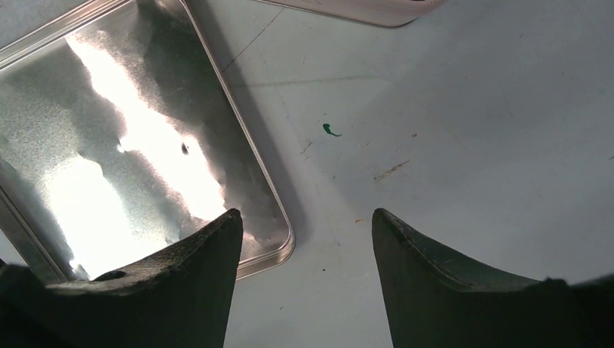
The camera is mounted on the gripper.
Operator: Looking at this photo, what's the depth of the surface at column 606, row 164? Use cm. Just the number.
Robot: 20
Operator: What's the as-the-crow-flies distance from the surface at column 38, row 62 to the surface at column 173, row 183? Use cm. Just the number.
Robot: 11
Operator: ok so the surface at column 403, row 63 and the surface at column 77, row 235, which one is further away from the camera in this shot
Robot: surface at column 77, row 235
Operator: Estimate the distance from the camera to the surface at column 173, row 183. Use cm. Just the number.
Robot: 21
Operator: For this image, determine the depth of the surface at column 38, row 62. Use cm. Just the number.
Robot: 20
Operator: What's the distance to the surface at column 399, row 206 from the camera position? Use cm. Just the number.
Robot: 21
